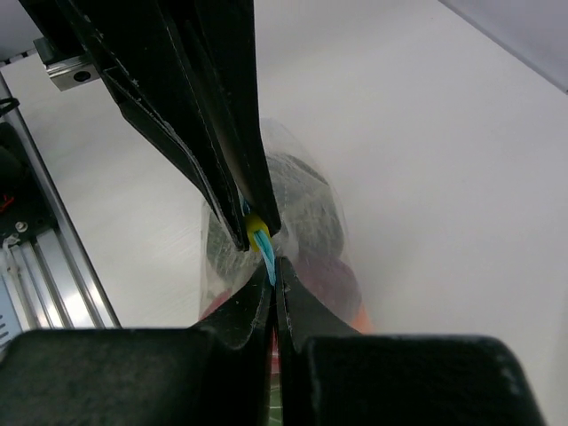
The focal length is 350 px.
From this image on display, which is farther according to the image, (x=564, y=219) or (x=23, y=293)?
(x=564, y=219)

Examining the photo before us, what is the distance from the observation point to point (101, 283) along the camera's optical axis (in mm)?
413

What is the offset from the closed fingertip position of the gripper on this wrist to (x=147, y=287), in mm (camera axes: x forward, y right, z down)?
(261, -158, 64)

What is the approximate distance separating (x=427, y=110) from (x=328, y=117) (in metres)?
0.148

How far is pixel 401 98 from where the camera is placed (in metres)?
0.525

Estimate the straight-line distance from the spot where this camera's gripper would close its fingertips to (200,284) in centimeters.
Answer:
28.5

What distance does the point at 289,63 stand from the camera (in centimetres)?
55.9

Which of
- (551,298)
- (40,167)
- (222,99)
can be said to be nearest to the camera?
(222,99)

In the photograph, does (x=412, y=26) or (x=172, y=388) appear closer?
(x=172, y=388)

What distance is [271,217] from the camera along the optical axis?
129mm

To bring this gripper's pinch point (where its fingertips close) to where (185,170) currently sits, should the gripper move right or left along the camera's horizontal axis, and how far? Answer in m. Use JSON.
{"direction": "left", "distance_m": 0.033}

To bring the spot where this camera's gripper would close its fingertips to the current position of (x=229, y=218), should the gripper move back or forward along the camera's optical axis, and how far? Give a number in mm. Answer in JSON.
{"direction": "back", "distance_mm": 26}

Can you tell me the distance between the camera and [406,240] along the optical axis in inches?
16.92

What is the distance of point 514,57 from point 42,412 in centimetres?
71.7

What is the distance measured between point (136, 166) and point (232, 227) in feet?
1.341

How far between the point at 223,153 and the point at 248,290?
0.149 feet

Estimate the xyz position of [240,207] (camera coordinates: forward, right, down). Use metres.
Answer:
(0.124, -0.015, -0.003)

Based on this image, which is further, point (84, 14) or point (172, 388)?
point (84, 14)

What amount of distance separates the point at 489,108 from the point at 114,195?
55.3 centimetres

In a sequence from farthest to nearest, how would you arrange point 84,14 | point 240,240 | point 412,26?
point 412,26 > point 240,240 > point 84,14

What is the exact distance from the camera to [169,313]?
39.7cm

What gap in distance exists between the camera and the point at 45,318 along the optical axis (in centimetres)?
39.4

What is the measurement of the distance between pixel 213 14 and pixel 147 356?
8.8cm

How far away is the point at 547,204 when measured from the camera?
44.7 cm

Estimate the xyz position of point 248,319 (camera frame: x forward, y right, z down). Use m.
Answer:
(0.082, -0.008, 0.024)

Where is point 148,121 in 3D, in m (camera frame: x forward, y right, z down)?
(0.134, -0.052, -0.037)

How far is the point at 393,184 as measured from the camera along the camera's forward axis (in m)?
0.463
